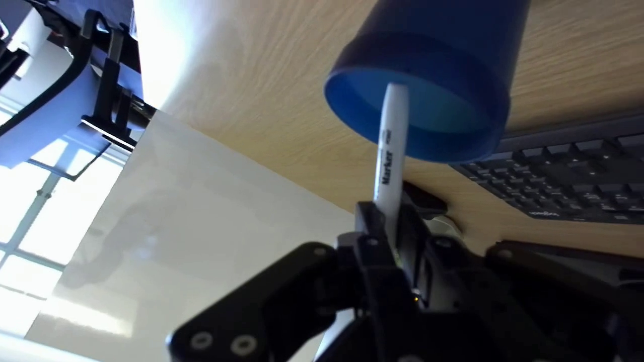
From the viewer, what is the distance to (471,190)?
453 mm

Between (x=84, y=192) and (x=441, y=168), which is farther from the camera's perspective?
(x=84, y=192)

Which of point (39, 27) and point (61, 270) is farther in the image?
point (61, 270)

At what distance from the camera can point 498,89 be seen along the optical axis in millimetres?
129

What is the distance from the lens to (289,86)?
1.292 feet

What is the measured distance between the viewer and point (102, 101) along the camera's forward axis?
4.574ft

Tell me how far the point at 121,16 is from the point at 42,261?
2503 mm

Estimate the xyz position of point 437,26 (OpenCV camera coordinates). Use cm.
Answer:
(4.0, -5.4, 12.9)

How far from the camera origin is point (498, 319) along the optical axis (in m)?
0.083

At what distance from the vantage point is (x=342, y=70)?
0.141 meters

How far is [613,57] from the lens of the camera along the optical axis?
0.191m

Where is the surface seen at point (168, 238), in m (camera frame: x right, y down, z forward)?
(-0.379, 0.142, 0.911)

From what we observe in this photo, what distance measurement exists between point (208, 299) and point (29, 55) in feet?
9.161

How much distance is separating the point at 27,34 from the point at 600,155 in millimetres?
3723

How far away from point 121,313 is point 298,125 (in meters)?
0.689

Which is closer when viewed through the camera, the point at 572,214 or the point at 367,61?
the point at 367,61

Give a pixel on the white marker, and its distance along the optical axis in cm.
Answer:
[391, 146], 14.8 cm

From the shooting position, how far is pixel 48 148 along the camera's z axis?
332.1 centimetres
